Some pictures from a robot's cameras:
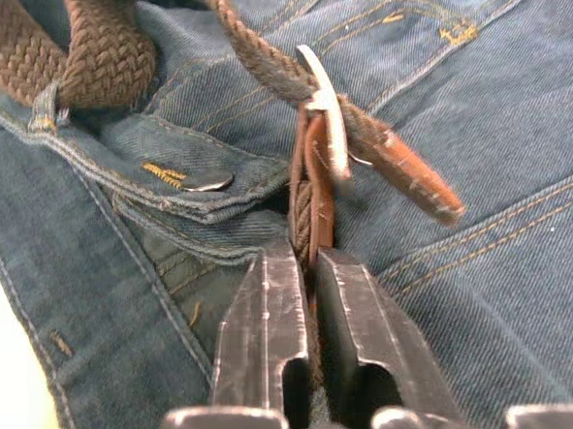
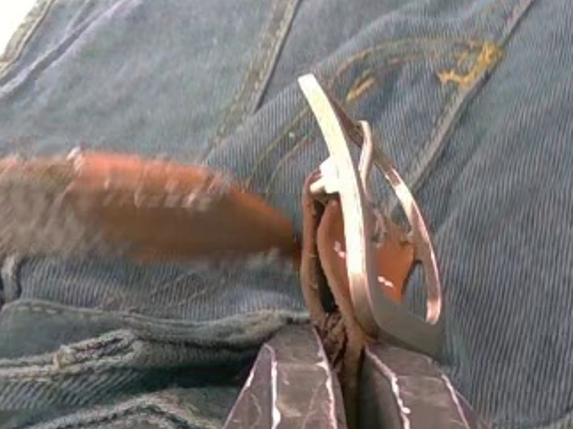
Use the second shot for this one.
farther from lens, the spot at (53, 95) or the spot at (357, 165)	spot at (53, 95)
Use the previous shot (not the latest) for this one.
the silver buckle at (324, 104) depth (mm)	101
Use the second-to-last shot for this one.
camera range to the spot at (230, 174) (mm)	128
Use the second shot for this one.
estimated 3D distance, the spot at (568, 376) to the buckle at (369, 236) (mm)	66
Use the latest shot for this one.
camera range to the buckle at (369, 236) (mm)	97
